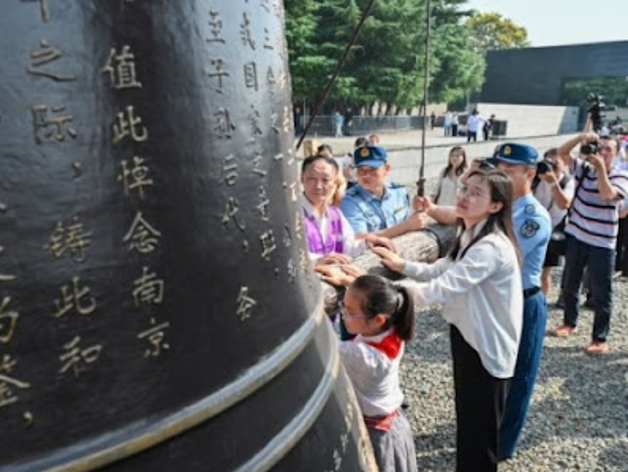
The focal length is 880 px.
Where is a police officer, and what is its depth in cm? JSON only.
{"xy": [530, 282], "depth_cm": 478.2}
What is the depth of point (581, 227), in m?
6.315
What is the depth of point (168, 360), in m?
2.506
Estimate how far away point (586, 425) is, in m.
5.407
